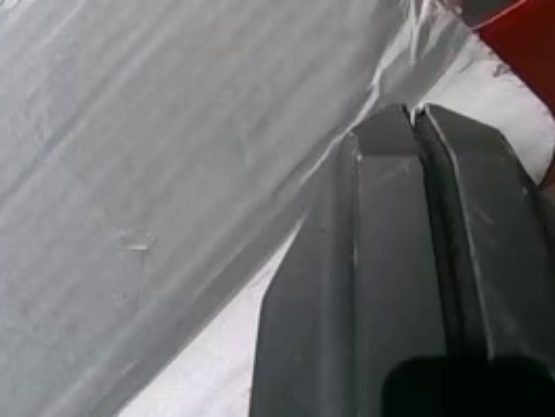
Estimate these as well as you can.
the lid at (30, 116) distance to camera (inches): 5.1
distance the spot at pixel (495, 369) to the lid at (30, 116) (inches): 3.6
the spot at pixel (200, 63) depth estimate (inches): 4.8
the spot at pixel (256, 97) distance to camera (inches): 4.6
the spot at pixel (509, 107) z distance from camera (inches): 3.9
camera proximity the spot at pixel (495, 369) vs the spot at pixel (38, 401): spot at pixel (495, 369)
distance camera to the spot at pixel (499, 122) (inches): 3.9
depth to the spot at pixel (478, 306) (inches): 2.5
